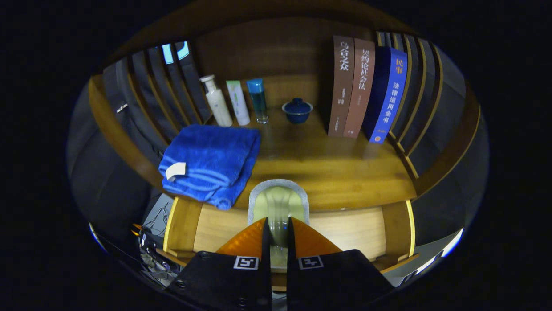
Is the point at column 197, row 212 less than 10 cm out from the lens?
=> No
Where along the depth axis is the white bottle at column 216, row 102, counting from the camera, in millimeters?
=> Roughly 326 mm
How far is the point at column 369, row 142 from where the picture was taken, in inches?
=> Roughly 11.7 in
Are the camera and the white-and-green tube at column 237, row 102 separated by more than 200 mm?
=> Yes
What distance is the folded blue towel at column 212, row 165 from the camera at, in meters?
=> Roughly 0.224 m
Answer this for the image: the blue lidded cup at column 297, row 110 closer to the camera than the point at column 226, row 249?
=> No
